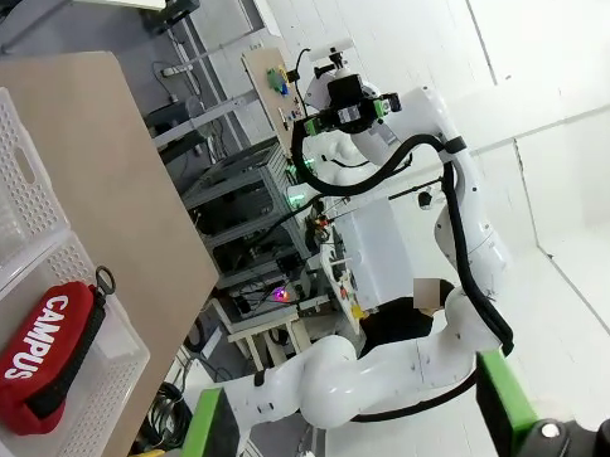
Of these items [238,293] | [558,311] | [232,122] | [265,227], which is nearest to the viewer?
[265,227]

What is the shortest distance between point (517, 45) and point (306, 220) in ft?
8.749

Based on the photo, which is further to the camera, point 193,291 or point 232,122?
point 232,122

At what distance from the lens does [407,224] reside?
410.1cm

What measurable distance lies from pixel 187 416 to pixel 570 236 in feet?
14.850

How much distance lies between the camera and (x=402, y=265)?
2600 millimetres

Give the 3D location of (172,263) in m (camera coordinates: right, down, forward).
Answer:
(-0.274, 0.070, 0.912)

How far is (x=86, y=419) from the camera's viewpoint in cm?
50.7

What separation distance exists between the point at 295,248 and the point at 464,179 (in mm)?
2054

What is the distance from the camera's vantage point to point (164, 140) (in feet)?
7.182

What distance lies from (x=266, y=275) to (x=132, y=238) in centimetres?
207.9

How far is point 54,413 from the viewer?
1.315 feet

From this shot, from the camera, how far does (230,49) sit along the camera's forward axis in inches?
145.61

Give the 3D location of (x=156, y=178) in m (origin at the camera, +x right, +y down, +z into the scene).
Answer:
(-0.325, -0.111, 0.965)

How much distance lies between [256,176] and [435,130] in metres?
1.775

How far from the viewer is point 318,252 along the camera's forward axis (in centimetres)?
274.3

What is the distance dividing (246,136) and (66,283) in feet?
12.475

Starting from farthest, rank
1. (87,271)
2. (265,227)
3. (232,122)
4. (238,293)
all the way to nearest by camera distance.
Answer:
(232,122) → (238,293) → (265,227) → (87,271)

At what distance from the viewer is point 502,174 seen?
13.776ft

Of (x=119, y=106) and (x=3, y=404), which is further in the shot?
(x=119, y=106)

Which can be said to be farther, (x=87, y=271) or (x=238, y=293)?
(x=238, y=293)

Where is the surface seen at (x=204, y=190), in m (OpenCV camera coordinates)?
(-0.580, -0.220, 2.604)

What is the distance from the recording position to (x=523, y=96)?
3.828 metres
